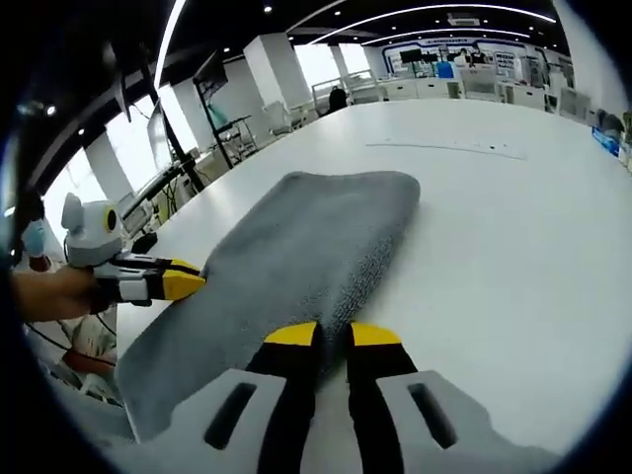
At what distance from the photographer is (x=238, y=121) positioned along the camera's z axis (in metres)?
1.544

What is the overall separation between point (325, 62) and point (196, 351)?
635.7 centimetres

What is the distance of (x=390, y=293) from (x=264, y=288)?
91mm

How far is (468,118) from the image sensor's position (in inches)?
14.69

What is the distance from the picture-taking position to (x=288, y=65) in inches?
130.77

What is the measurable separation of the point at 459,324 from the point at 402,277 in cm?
5.4

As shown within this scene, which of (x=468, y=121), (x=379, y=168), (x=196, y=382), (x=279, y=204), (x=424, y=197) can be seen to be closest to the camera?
(x=196, y=382)

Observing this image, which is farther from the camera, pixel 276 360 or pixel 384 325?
pixel 384 325

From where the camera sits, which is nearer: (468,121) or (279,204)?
(279,204)

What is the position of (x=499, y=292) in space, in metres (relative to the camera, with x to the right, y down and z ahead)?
(0.114, 0.041, 0.097)

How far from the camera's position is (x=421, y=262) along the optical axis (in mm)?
142

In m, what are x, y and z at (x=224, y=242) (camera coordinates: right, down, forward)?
(-0.109, 0.013, 0.204)

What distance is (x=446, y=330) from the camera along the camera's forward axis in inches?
3.83

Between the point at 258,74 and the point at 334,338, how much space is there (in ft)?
16.182

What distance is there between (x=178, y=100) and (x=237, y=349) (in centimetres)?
507.9

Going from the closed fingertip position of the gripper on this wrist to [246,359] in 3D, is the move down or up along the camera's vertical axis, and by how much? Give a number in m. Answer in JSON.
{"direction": "down", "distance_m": 0.026}

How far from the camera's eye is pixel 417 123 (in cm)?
40.4

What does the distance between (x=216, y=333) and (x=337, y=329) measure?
91 millimetres

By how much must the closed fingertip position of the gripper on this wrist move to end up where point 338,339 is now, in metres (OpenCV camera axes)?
(-0.005, 0.006, -0.023)

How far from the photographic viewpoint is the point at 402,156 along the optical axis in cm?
28.8

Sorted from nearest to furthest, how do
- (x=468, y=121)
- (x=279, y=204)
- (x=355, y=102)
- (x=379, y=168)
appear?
(x=279, y=204), (x=379, y=168), (x=468, y=121), (x=355, y=102)

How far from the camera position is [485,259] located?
0.120m

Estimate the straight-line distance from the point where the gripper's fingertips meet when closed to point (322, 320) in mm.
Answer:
21

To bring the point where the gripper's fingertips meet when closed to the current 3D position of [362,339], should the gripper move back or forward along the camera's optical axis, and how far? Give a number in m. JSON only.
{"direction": "back", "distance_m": 0.040}

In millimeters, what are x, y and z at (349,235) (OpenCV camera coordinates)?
(17, 4, 158)

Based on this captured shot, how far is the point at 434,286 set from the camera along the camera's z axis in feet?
0.403
